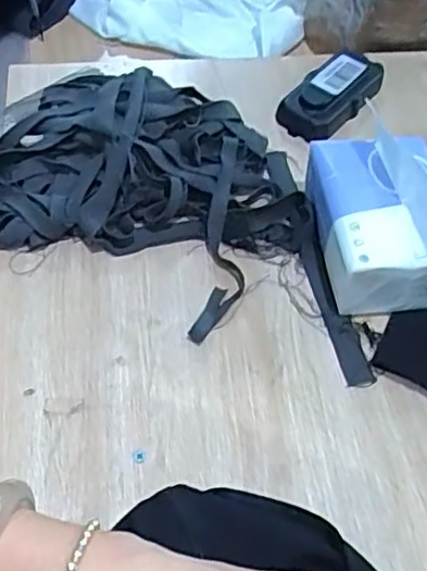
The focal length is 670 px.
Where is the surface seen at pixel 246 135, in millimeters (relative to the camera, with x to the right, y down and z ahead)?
(25, -116, 520)

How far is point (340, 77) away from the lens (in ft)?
1.88

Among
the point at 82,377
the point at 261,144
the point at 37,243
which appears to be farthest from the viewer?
the point at 261,144

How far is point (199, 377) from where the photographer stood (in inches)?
17.18

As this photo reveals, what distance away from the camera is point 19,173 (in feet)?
1.62

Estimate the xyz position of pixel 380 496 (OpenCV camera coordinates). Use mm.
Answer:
(99, 125, 407)

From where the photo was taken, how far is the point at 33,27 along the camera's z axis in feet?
2.23

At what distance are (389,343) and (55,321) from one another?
0.23 metres

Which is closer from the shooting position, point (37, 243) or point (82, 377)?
point (82, 377)

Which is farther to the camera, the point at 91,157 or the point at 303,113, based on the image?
the point at 303,113

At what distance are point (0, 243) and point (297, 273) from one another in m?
0.22

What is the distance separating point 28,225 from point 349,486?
27.9 cm

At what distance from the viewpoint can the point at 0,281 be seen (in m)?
0.47

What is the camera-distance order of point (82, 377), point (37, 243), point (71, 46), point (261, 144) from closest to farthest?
point (82, 377) < point (37, 243) < point (261, 144) < point (71, 46)

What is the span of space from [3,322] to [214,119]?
217 millimetres

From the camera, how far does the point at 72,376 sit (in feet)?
1.39

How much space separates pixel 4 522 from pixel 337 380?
10.05 inches

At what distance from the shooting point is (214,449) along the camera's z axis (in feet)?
1.34

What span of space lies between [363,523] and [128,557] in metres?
0.19

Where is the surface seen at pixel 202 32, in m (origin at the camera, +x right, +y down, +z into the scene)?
(-0.012, -0.271, 0.714)

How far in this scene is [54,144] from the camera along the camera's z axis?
1.627 ft

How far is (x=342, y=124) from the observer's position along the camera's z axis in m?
0.58

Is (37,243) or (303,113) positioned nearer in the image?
(37,243)
